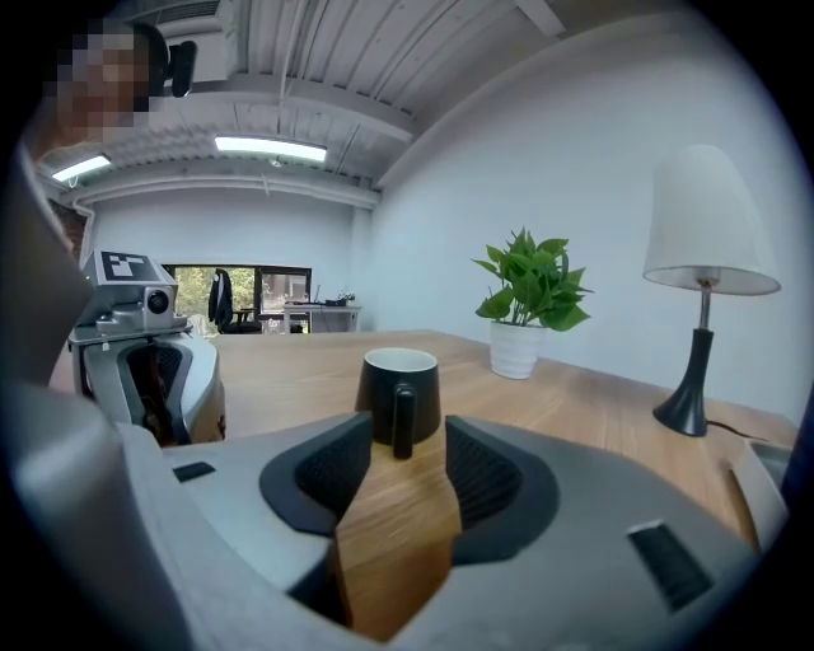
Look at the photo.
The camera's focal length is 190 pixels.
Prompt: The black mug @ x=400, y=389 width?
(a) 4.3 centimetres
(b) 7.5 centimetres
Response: b

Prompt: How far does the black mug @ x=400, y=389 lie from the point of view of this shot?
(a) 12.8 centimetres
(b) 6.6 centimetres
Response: a

